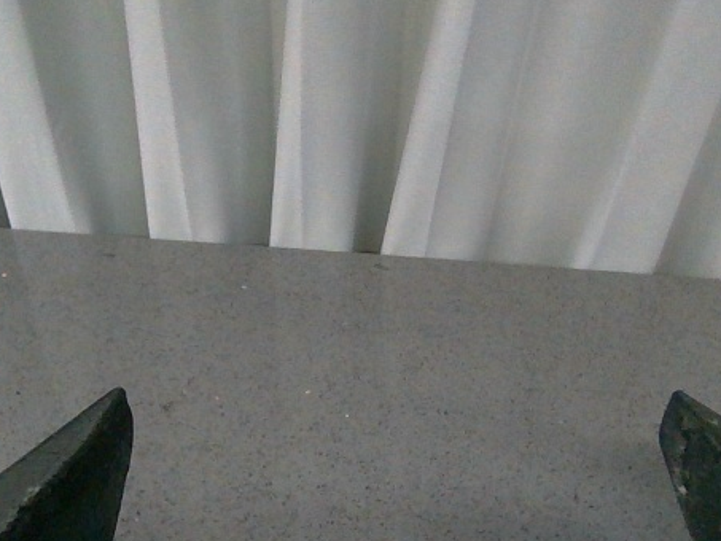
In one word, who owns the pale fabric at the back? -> Unknown
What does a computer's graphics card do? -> It produces the images that are shown on the computer's screen.
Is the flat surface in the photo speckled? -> Yes, the flat surface has small specks all over it.
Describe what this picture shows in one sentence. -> A bare, speckled grey surface stretches in front of pale, hanging folds of fabric, with a dark gripper finger poking in at each lower corner.
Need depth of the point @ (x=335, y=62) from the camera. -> 55.4 centimeters
